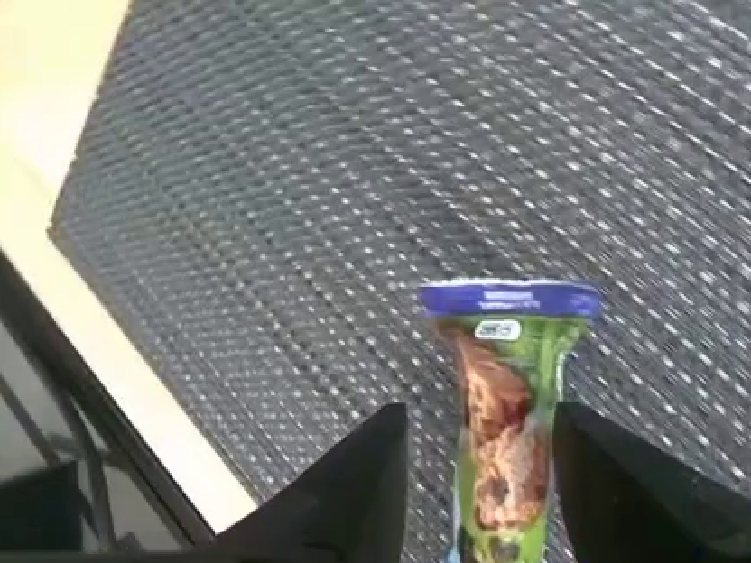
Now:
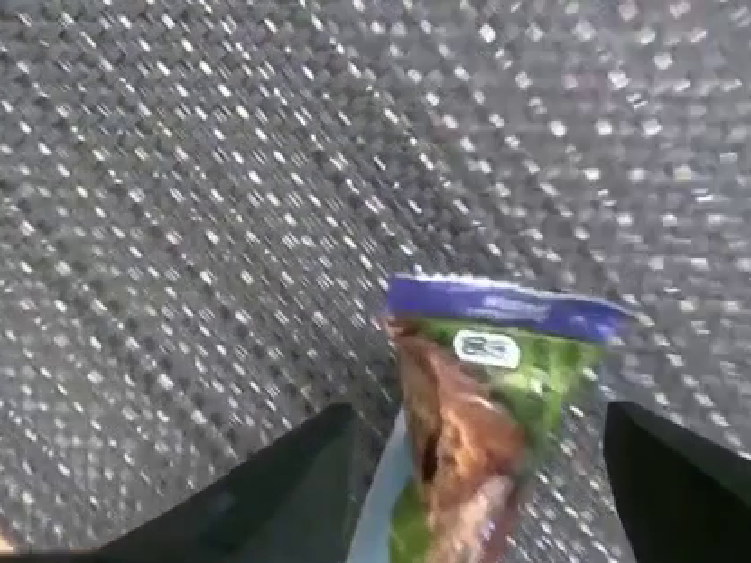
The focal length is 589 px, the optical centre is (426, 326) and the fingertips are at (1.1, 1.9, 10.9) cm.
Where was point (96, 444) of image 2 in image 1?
[283, 417]
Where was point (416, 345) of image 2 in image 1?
[451, 332]
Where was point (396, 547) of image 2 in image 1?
[460, 475]
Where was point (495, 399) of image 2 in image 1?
[504, 363]
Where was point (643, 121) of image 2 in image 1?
[599, 154]
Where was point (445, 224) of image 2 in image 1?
[468, 241]
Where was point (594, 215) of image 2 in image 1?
[580, 228]
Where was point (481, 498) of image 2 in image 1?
[504, 435]
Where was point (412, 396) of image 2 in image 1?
[456, 361]
